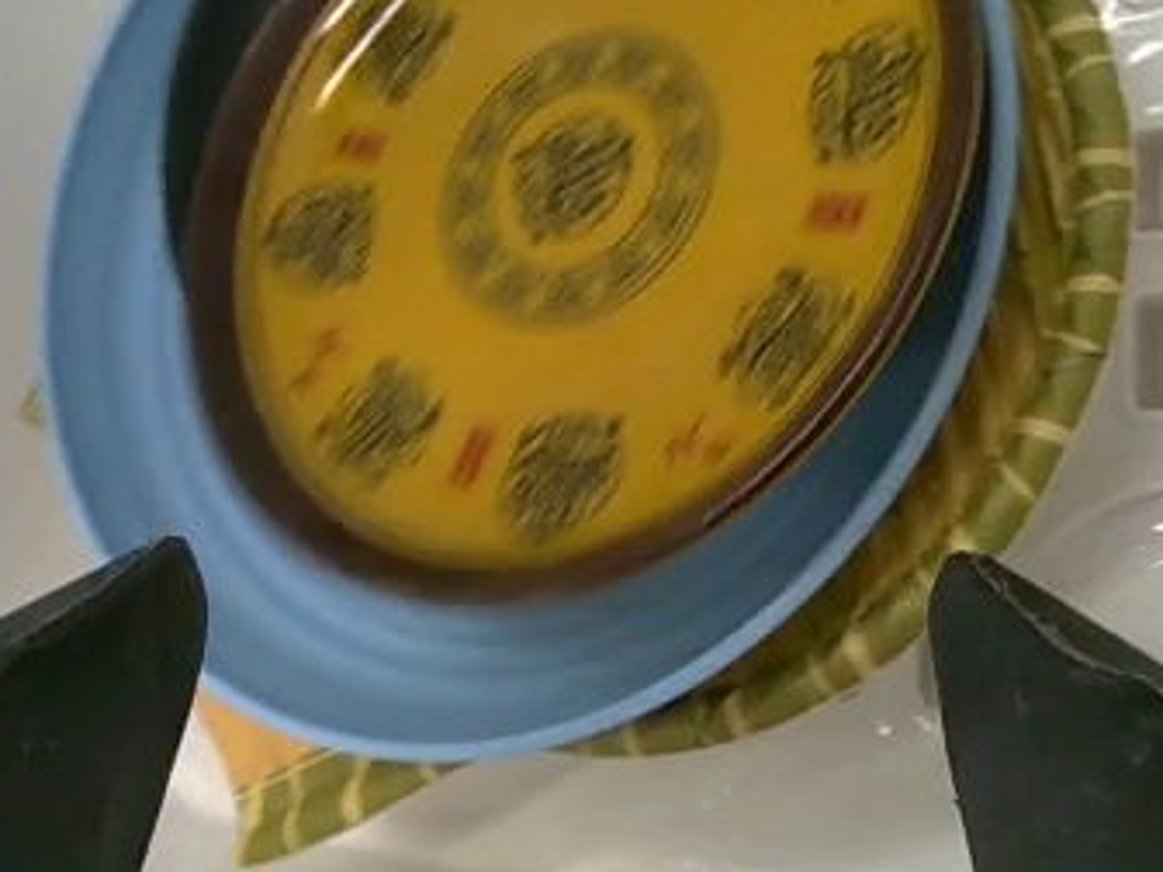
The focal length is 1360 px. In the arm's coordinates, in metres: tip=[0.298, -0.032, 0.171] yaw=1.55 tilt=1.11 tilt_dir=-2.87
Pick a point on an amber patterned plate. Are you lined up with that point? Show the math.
Amber patterned plate: at (586, 174)
Spot straight below the gripper: (764, 597)
Gap right in the picture ≈ -0.038 m
Gap up in the picture ≈ 0.072 m
Picture right, in the arm's axes = (cos(yaw), sin(yaw)) = (cos(1.55), sin(1.55)) = (0.021, 1.000)
Picture up, in the arm's axes = (-sin(yaw), cos(yaw)) = (-1.000, 0.021)
Move = gap right · picture right + gap up · picture up = -0.038 · (0.021, 1.000) + 0.072 · (-1.000, 0.021) = (-0.073, -0.036) m
Target = tip + move = (0.298, -0.032) + (-0.073, -0.036) = (0.225, -0.068) m
Distance to move = √((-0.073)² + (-0.036)²) = 0.081 m
Lined up (within 0.02 m)? 0.081 ≥ 0.02, so no
